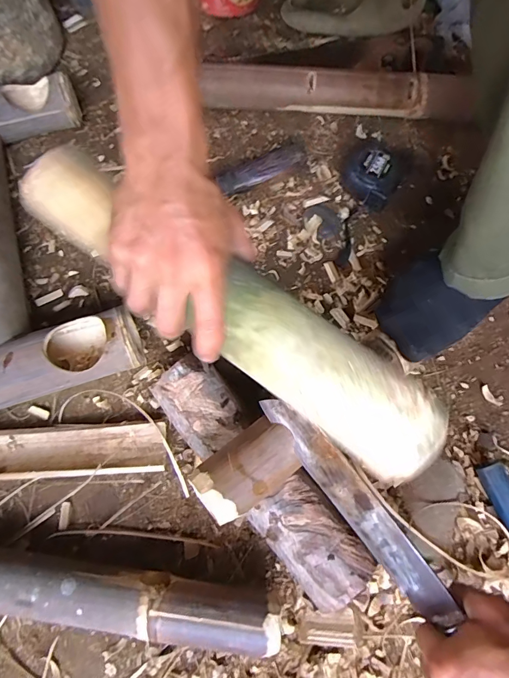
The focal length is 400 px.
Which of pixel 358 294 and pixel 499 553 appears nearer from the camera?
pixel 499 553

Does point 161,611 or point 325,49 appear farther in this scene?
point 325,49

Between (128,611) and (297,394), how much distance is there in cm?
23.5

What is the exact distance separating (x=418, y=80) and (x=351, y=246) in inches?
11.26

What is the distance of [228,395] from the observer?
0.411 meters

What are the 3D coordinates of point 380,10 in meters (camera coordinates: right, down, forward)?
(0.218, -0.572, 0.699)

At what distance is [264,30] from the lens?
2.361 feet

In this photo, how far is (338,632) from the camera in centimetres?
37.8

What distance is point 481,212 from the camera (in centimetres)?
27.6

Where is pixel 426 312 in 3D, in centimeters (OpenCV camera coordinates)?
(17.0, -2.6, 39.7)

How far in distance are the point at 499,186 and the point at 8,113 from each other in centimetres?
60.3

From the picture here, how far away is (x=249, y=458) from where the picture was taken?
0.346 metres

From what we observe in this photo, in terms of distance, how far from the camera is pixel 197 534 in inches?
16.24

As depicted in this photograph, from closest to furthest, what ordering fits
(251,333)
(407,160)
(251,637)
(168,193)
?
1. (168,193)
2. (251,333)
3. (251,637)
4. (407,160)

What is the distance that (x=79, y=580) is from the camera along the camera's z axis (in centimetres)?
35.2

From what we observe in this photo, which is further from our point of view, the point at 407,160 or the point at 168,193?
the point at 407,160

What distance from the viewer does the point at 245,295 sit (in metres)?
0.290

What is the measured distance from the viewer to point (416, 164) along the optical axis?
60.3 cm

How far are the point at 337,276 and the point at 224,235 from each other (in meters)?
0.278

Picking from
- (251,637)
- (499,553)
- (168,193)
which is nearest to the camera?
(168,193)

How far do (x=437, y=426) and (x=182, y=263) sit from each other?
0.212 metres

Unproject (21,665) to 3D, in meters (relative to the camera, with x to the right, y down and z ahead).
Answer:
(-0.213, 0.299, 0.369)

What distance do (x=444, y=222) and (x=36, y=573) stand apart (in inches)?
24.73
